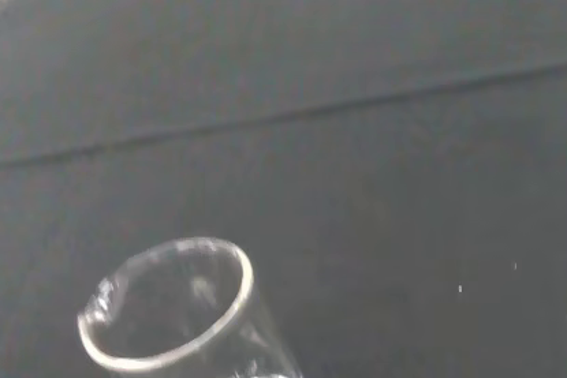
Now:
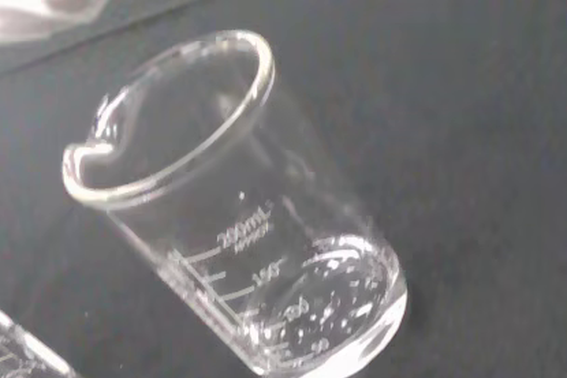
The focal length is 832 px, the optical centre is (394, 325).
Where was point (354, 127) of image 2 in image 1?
[269, 281]
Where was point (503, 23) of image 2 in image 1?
[387, 210]
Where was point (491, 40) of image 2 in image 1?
[378, 222]
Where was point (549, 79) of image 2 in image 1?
[424, 262]
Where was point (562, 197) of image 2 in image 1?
[437, 356]
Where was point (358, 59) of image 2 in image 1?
[268, 222]
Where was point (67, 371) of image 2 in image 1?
out of view
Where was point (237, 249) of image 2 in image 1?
out of view
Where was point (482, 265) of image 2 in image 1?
out of view
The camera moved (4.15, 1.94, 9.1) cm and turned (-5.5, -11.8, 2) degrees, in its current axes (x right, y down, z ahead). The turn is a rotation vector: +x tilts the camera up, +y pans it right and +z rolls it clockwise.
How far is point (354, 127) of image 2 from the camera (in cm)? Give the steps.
Match in image 1: (269, 281)
Lens distortion: small
With the camera's turn undone = (269, 281) rotated by (5.5, 11.8, -2) degrees = (438, 202)
Shift in x = 438 − 354 = 84 px
Pixels from centre = 438 − 394 = 44 px
Depth = (focal length × move right − pixels from centre × move ahead) ÷ shift = (832 × 4.15 − 44 × 9.1) ÷ 84 = (3452.8 − 400.4) ÷ 84 = 3052.4 ÷ 84 = 36.3 cm
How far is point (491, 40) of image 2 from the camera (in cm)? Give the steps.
Match in image 1: (378, 222)
Lens distortion: small
With the camera's turn undone = (378, 222) rotated by (5.5, 11.8, -2) degrees = (547, 134)
Shift in y = 134 − 40 = 94 px
Pixels from centre = 134 − 325 = -191 px
Depth = (focal length × move down − pixels from centre × move ahead) ÷ shift = (832 × 1.94 − (-191) × 9.1) ÷ 94 = (1614.08 − (-1738.1)) ÷ 94 = 3352.18 ÷ 94 = 35.7 cm
